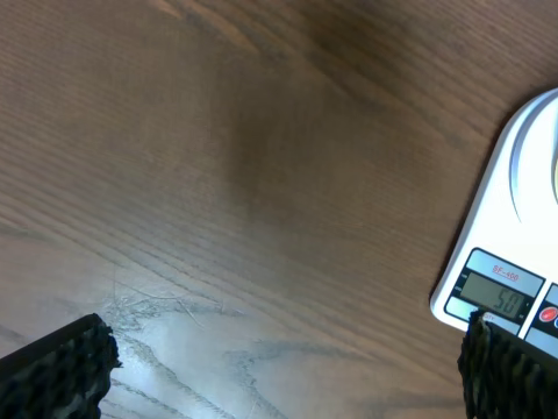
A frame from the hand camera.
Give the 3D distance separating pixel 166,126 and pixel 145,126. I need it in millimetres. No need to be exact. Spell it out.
Fourteen millimetres
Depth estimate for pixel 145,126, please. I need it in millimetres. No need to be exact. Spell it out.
Two hundred sixty-eight millimetres
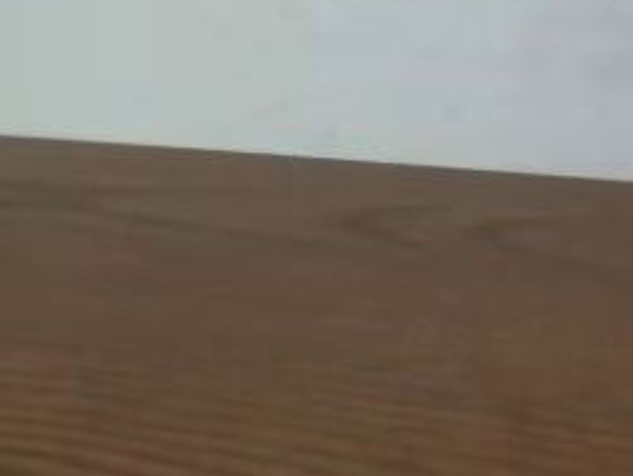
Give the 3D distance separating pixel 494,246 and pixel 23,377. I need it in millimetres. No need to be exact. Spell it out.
Two hundred eighty-four millimetres
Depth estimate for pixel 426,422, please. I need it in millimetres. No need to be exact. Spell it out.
Three hundred fifty-eight millimetres
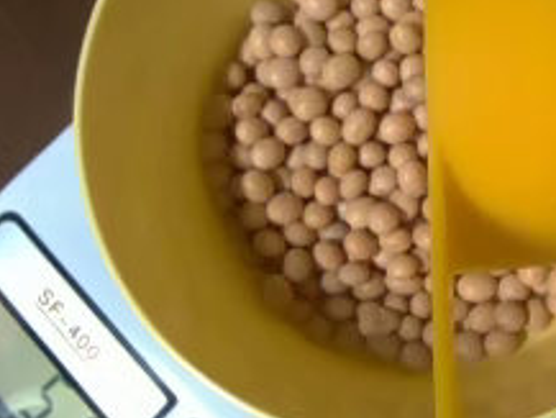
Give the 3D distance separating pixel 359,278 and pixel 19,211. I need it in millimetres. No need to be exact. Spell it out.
One hundred millimetres
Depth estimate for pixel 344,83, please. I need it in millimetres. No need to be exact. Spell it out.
One hundred seventy-two millimetres
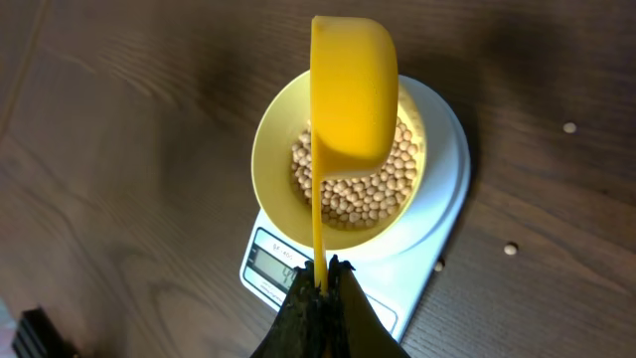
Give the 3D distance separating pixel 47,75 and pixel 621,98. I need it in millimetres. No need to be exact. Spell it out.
Eight hundred twenty-two millimetres
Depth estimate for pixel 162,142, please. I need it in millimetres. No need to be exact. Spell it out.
Four hundred twelve millimetres
